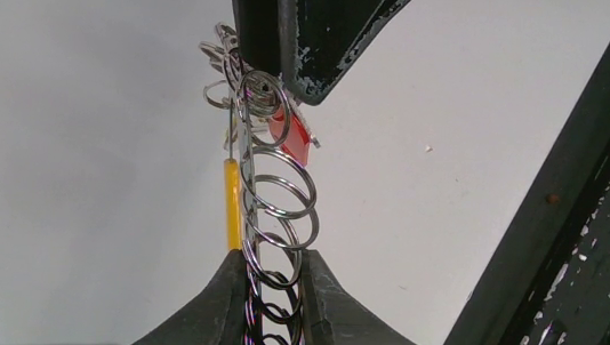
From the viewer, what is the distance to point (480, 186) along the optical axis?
33.5 centimetres

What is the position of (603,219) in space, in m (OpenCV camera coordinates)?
(0.191, 0.031, 0.320)

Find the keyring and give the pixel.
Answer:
[280, 193]

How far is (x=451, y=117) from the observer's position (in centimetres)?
34.5

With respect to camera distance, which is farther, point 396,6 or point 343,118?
point 343,118

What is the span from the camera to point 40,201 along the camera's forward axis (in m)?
0.362

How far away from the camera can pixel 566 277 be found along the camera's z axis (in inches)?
12.43

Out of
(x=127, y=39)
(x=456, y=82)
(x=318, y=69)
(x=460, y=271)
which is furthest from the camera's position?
(x=127, y=39)

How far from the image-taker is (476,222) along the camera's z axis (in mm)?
330

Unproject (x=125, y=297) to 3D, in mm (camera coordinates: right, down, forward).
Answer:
(-129, 89, 342)

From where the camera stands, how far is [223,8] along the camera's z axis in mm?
376

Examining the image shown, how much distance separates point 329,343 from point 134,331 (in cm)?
30.0

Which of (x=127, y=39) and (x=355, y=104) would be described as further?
(x=127, y=39)

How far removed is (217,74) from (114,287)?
0.564 ft

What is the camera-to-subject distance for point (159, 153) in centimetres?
36.0

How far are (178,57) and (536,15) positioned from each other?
25.6 centimetres

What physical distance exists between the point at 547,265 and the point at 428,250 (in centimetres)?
7.6

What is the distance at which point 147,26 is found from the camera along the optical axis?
14.96 inches
